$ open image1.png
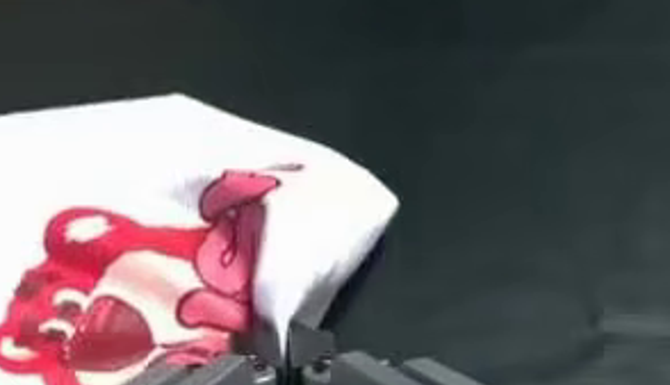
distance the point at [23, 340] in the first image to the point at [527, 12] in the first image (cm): 32.8
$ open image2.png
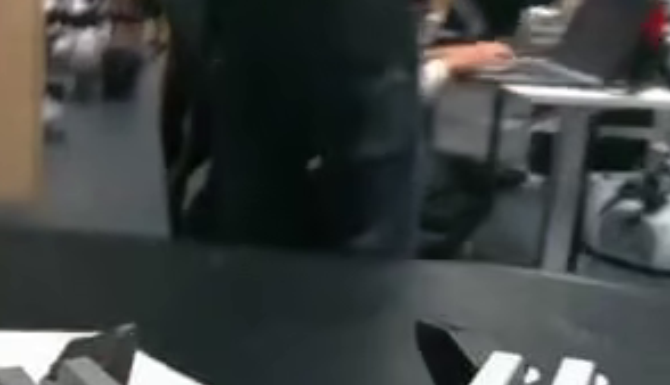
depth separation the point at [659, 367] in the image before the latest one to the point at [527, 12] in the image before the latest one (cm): 19.3
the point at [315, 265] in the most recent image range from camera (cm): 64.4
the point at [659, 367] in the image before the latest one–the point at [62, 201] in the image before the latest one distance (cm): 20.3
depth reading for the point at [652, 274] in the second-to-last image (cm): 27.9
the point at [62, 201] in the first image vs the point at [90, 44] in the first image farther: point at [90, 44] in the first image
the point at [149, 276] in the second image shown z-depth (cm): 60.9
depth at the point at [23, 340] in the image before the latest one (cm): 24.4
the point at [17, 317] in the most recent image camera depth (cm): 52.7
